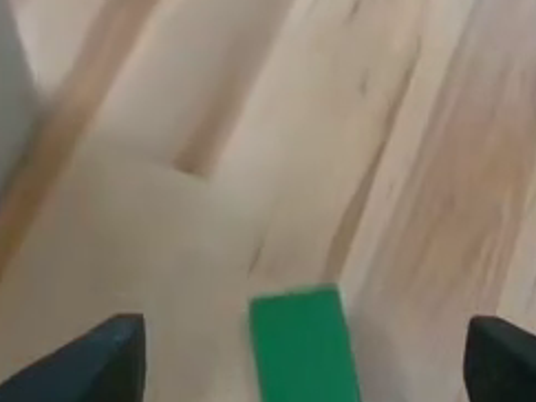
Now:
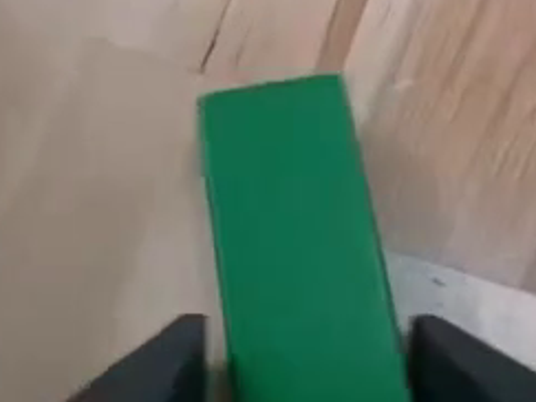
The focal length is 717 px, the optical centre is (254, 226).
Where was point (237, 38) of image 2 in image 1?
[273, 251]
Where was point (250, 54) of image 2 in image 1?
[281, 263]
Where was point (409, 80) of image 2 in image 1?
[382, 283]
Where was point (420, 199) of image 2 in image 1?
[386, 362]
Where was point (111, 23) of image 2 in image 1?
[194, 234]
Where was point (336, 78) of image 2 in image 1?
[336, 290]
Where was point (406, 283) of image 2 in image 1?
out of view
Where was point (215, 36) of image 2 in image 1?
[260, 247]
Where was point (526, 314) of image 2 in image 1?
out of view
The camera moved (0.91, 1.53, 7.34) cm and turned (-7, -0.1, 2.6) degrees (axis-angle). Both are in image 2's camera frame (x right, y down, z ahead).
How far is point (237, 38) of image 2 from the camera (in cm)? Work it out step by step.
In image 1: (273, 251)
Lens distortion: small
Without the rotation = (273, 251) rotated by (7, 0.1, -2.6) degrees = (273, 162)
Shift in y = 162 − 38 = 124 px
Pixels from centre = 162 − 226 = -64 px
Depth = (focal length × move down − pixels from centre × move ahead) / shift = (717 × 1.53 − (-64) × 7.34) / 124 = (1097.01 − (-469.76)) / 124 = 1566.77 / 124 = 12.6 cm
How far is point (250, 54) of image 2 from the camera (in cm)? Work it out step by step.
In image 1: (281, 263)
Lens distortion: small
Without the rotation = (281, 263) rotated by (7, 0.1, -2.6) degrees = (282, 174)
Shift in y = 174 − 54 = 120 px
Pixels from centre = 174 − 226 = -52 px
Depth = (focal length × move down − pixels from centre × move ahead) / shift = (717 × 1.53 − (-52) × 7.34) / 120 = (1097.01 − (-381.68)) / 120 = 1478.69 / 120 = 12.3 cm
